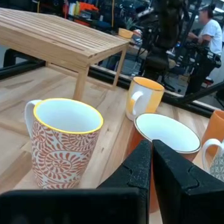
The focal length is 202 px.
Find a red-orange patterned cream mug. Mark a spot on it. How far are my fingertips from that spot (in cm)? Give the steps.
Where the fingertips would meet: pixel (151, 149), depth ~ 11.0 cm
Red-orange patterned cream mug: pixel (65, 150), depth ~ 23.3 cm
Forward = object depth - fingertip depth = 23.3 - 11.0 = 12.3 cm
Right of the fingertips ~ -8.8 cm
Down from the fingertips ~ 2.3 cm
Straight-line distance = sqrt(forward**2 + right**2 + down**2) = sqrt(12.3**2 + (-8.8)**2 + 2.3**2) = 15.3 cm
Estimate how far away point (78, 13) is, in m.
5.022
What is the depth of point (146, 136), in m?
0.251
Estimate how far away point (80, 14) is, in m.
5.029
